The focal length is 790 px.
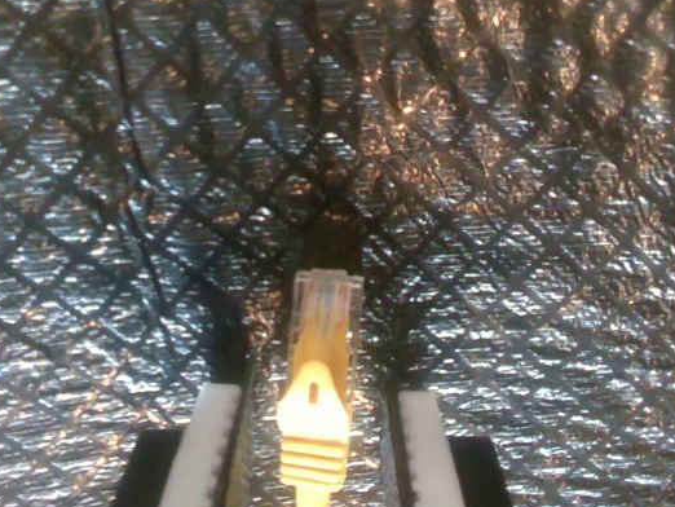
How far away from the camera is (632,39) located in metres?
0.129

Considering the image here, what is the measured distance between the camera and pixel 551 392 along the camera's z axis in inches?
5.92

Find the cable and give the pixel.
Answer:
(318, 410)

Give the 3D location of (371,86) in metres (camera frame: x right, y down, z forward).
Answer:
(0.006, -0.027, 0.127)

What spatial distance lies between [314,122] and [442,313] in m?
0.042

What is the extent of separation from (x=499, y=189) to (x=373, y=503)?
65 mm

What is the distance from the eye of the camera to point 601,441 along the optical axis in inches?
6.11

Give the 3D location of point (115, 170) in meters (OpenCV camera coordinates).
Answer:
(-0.036, -0.014, 0.127)

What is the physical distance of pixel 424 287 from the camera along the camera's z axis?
141 millimetres

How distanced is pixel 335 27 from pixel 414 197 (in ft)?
0.103

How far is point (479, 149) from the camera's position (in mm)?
133

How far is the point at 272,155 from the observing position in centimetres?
12.9

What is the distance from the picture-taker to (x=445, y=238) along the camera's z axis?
138 millimetres

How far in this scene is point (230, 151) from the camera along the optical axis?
128 mm

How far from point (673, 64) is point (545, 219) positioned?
0.032m
